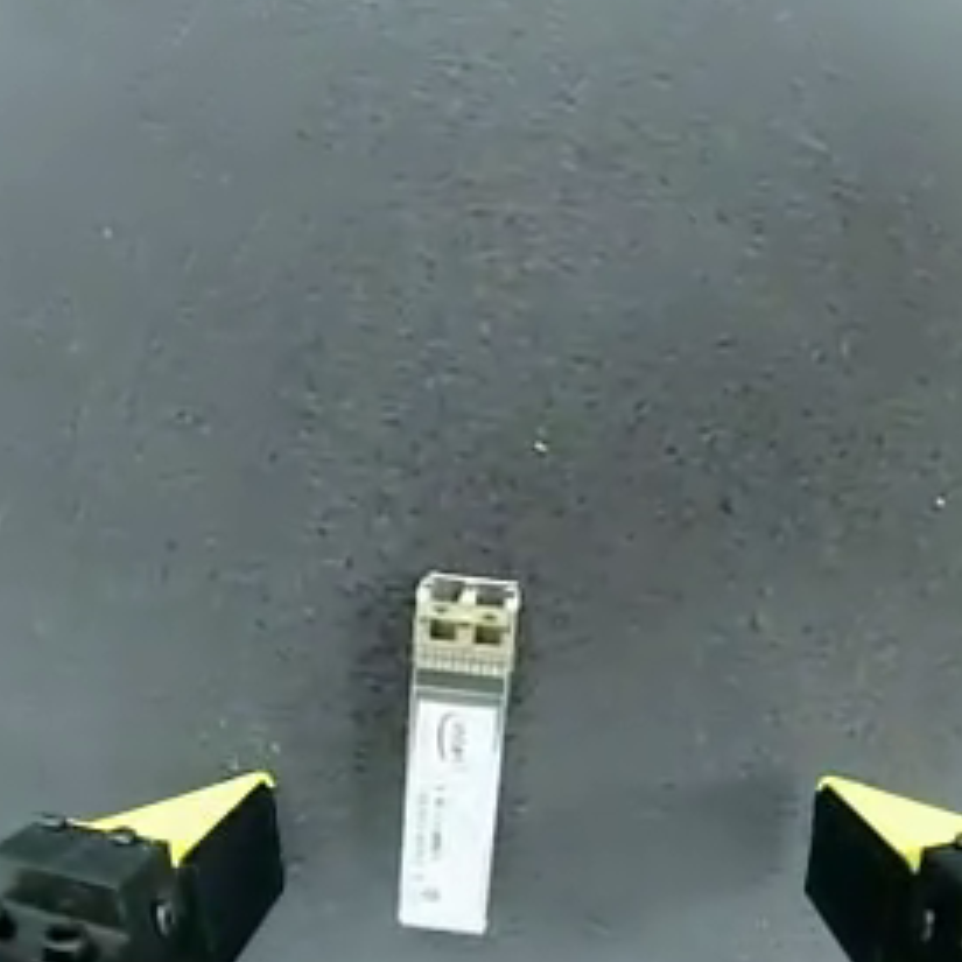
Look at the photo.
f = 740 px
The distance from the camera to the module comes out to 0.101 meters.
The module has a width of 0.014 meters.
